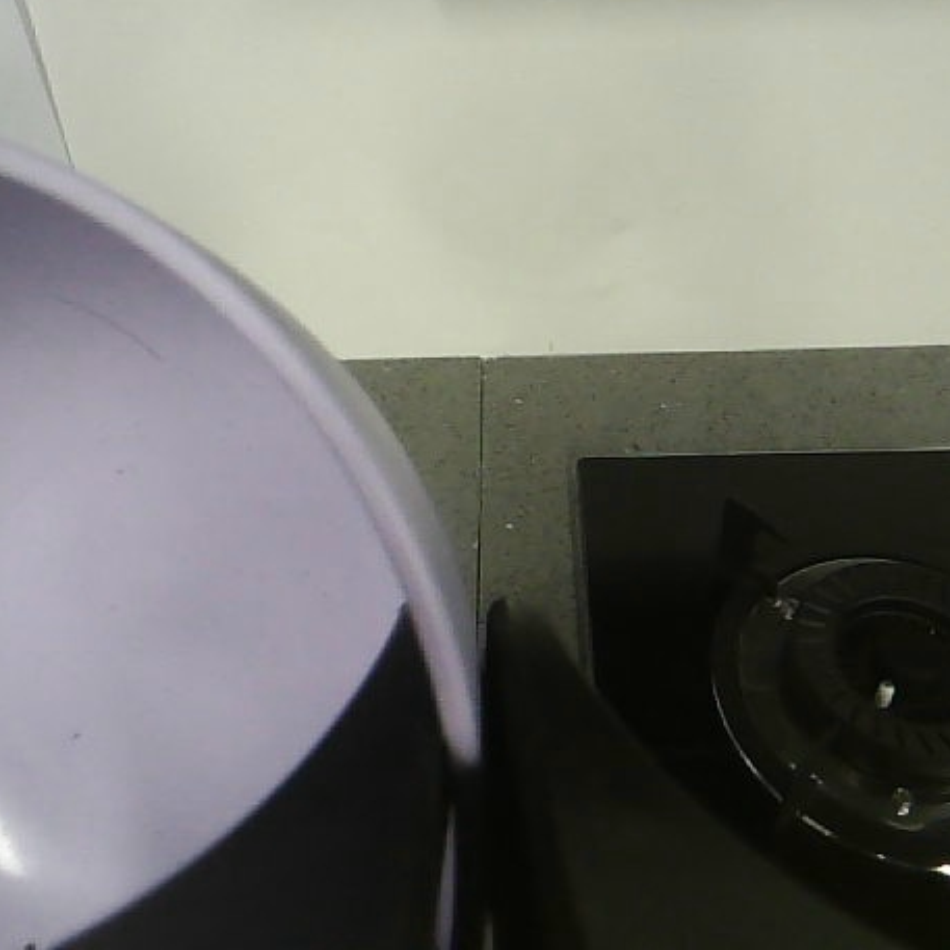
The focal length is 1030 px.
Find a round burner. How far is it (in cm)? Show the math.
Pixel: (894, 695)
Edges: (896, 560), (896, 861)
Apparent size = 861 - 560 = 301 px
Physical size ≈ 14.4 cm
Distance from the camera = focal length * physical size / apparent size = 1030 * 14.4 / 301 = 49.3 cm
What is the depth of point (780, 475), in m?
0.598
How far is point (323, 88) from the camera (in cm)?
58.5
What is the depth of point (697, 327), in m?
0.690
